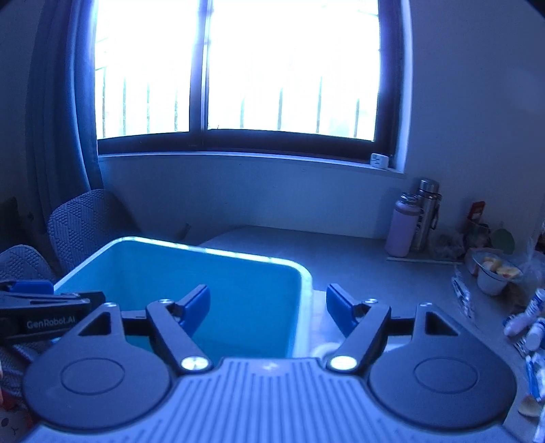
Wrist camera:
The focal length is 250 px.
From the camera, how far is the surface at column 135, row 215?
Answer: 92.4 centimetres.
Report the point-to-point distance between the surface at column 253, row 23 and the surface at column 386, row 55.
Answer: About 51.0 centimetres.
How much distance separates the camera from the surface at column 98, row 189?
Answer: Close to 79.1 centimetres.
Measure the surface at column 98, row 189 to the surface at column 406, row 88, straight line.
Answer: roughly 114.0 centimetres
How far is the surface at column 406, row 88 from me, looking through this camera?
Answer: The surface at column 406, row 88 sits about 63.6 centimetres away.
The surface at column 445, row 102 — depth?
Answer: The surface at column 445, row 102 sits about 57.8 centimetres away.
